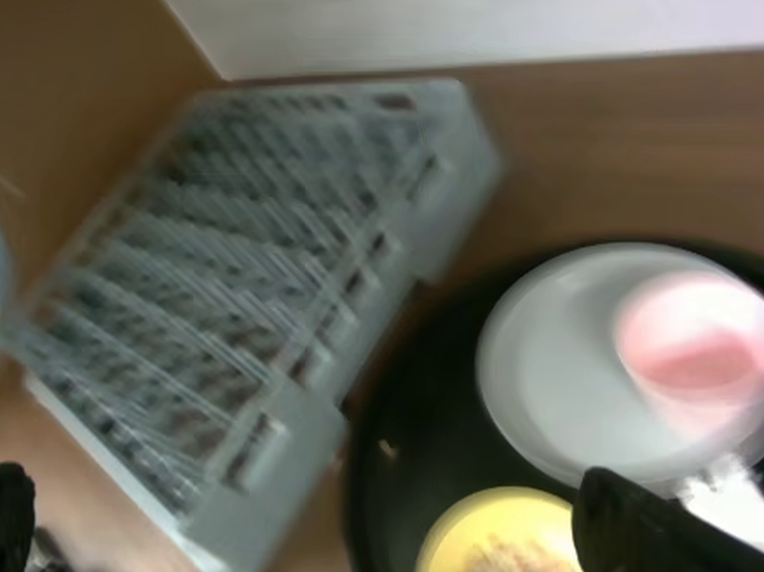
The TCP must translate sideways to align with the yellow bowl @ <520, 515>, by 13.6 cm to the right.
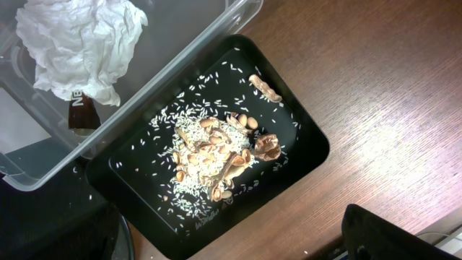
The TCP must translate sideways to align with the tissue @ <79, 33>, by 15.5 cm to the left.
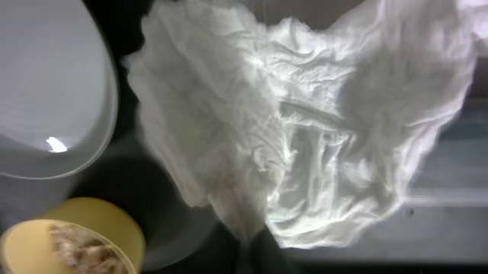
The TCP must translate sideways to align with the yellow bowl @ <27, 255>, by 20.0 cm to the left.
